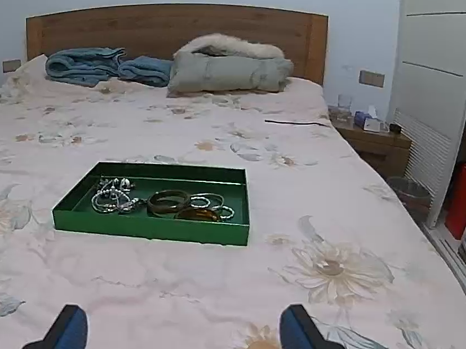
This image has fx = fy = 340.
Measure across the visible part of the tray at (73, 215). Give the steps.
Real size ≈ 31.4 cm
Edge pixels: (66, 194), (248, 208)
Size in pixels = √((248 − 66)² + (208 − 194)²) = 183 px
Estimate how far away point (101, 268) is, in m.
0.43
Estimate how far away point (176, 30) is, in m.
1.72
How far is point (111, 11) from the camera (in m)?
1.72
